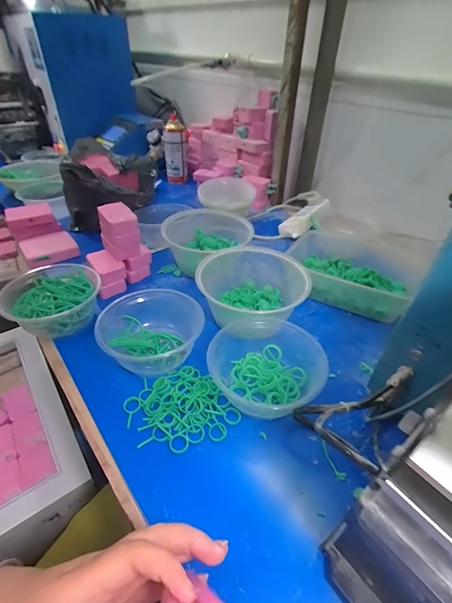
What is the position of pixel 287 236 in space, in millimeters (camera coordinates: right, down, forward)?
(136, -143, 695)

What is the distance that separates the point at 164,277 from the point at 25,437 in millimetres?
353

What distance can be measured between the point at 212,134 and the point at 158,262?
532mm

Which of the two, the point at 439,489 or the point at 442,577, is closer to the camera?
the point at 439,489

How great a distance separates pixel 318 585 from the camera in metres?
0.256

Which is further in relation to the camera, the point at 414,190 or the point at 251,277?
the point at 414,190

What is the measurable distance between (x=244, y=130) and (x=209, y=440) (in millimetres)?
790

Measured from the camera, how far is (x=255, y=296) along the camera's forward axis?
514 mm

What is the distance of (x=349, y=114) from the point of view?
2.365ft

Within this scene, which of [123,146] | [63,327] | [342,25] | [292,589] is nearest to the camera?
[292,589]

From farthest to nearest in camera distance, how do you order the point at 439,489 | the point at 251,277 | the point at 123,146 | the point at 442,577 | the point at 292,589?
1. the point at 123,146
2. the point at 251,277
3. the point at 292,589
4. the point at 442,577
5. the point at 439,489

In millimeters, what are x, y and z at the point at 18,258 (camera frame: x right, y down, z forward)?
(-543, -112, 831)

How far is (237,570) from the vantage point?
263mm

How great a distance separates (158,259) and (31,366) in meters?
0.360

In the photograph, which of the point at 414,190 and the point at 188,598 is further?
the point at 414,190

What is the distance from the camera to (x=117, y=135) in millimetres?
964

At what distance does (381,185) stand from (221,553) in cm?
84.4

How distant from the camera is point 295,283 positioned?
0.529m

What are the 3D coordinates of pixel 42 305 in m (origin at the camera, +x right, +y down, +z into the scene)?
(-0.251, 0.005, 0.434)

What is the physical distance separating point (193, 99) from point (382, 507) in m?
1.314

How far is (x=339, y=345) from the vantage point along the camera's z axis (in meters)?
0.473

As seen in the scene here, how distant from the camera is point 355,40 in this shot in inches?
25.26

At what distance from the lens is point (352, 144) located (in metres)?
0.752
